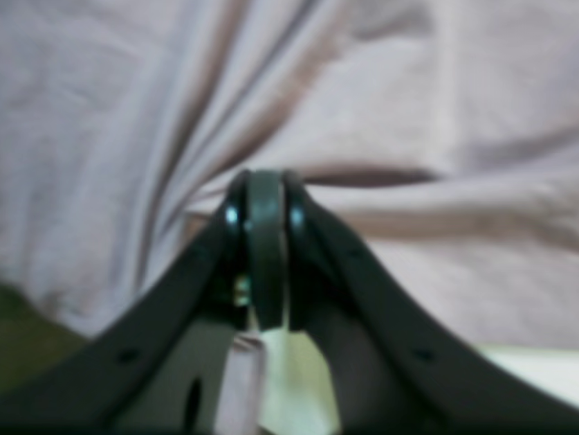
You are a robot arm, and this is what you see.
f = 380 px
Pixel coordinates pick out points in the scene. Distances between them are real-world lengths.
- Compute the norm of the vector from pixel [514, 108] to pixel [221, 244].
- Approximately 136 mm
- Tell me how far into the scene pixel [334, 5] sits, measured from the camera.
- Approximately 155 mm
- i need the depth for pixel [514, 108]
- Approximately 155 mm
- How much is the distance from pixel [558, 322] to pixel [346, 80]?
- Approximately 135 mm
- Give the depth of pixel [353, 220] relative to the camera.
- Approximately 162 mm
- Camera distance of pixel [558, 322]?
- Approximately 162 mm
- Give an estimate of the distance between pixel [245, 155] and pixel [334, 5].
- Approximately 70 mm
